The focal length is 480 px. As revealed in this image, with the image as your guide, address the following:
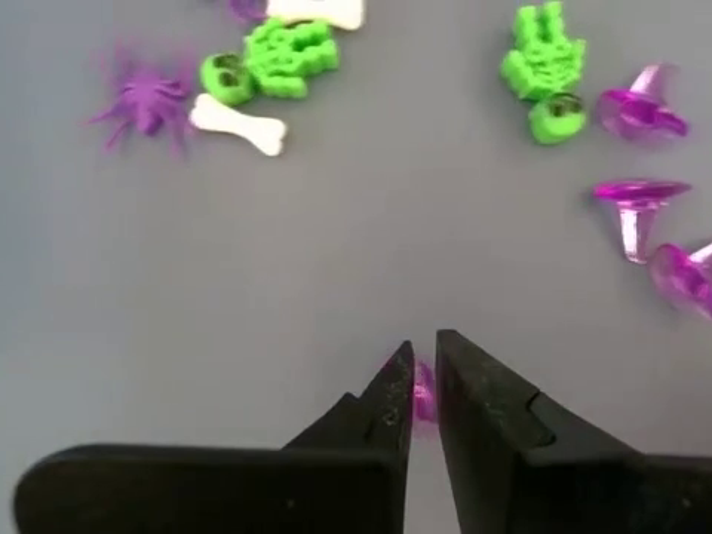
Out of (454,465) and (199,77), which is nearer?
(454,465)

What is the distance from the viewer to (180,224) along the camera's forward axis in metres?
0.132

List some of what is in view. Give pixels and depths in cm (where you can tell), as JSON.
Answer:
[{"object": "small purple trinket", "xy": [423, 392]}, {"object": "purple spider", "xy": [143, 109], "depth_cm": 12.9}]

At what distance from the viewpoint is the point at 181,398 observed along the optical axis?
13.1cm

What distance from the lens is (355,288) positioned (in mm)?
130

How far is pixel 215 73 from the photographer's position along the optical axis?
0.122 m

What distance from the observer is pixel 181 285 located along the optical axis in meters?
0.132

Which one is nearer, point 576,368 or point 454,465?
point 454,465

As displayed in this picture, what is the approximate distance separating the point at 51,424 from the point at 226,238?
0.071 m

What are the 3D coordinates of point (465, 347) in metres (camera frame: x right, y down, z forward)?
(0.022, 0.016, 0.095)

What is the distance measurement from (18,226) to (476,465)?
0.133 meters

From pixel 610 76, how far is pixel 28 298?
170mm

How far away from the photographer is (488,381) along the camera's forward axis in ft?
0.255

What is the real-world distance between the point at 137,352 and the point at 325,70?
0.092 metres

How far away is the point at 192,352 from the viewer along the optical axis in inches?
5.16

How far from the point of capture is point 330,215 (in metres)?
0.131

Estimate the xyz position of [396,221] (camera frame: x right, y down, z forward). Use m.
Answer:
(0.011, -0.012, 0.130)
